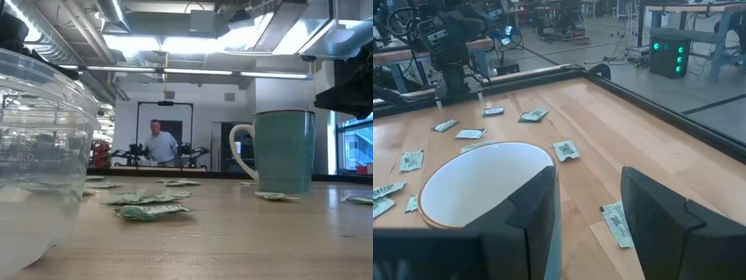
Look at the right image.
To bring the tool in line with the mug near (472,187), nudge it left.
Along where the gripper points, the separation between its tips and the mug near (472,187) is 2 inches.
